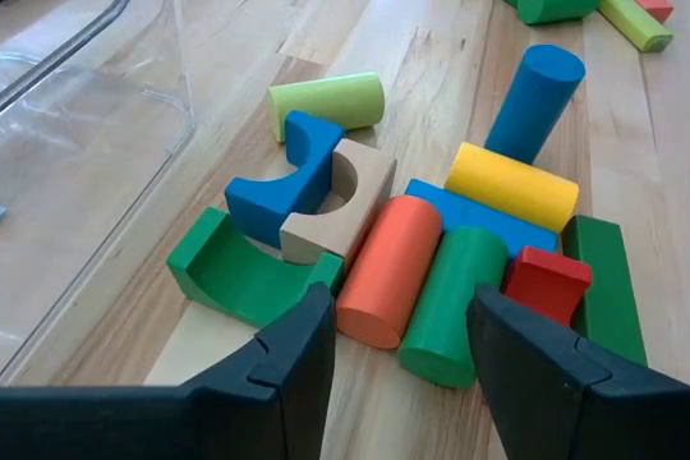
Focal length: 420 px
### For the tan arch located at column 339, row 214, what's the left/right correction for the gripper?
2.0 centimeters to the left

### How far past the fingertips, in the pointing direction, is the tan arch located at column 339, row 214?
6.5 centimeters

